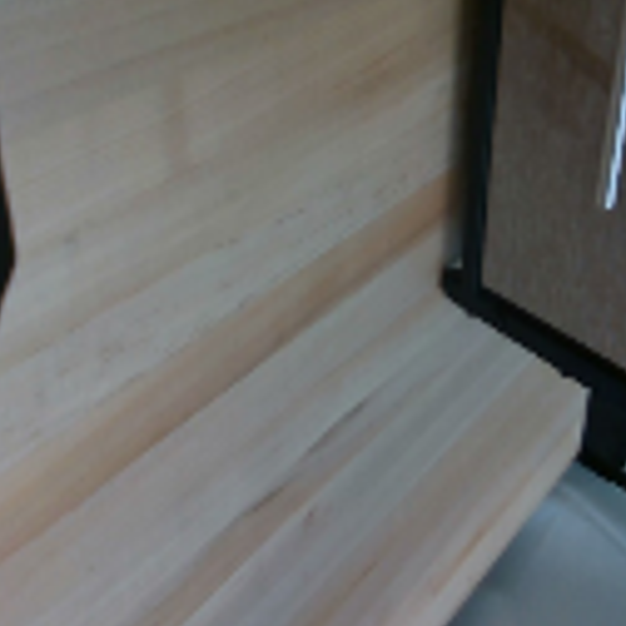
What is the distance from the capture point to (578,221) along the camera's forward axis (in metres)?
0.40

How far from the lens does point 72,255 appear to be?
11.48 inches

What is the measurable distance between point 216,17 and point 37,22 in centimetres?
8.4

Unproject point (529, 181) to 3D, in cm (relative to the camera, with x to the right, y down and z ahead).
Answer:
(14.5, -6.6, 41.3)

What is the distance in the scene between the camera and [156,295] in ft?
1.06

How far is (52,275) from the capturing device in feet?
0.95

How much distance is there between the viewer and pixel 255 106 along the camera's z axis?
332mm

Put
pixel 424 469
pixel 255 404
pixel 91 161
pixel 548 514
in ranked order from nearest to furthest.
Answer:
pixel 91 161, pixel 255 404, pixel 424 469, pixel 548 514

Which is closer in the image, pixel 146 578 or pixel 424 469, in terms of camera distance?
pixel 146 578

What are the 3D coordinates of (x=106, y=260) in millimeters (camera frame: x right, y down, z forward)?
(-100, -19, 300)

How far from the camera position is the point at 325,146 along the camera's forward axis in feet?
1.22

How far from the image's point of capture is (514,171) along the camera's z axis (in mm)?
419

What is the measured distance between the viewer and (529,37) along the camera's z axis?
0.39 metres

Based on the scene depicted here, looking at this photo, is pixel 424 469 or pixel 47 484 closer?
pixel 47 484

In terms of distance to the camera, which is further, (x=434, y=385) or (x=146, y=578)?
(x=434, y=385)

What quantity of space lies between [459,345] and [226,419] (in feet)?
0.79

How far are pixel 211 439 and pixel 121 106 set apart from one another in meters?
0.16

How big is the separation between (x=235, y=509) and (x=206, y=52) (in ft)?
0.70

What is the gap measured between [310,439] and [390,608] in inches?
7.84

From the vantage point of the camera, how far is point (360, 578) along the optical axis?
20.34 inches

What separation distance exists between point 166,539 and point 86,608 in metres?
0.05

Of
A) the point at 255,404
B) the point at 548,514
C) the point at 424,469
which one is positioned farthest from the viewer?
the point at 548,514

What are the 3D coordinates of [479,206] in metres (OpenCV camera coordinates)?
(0.120, -0.058, 0.445)
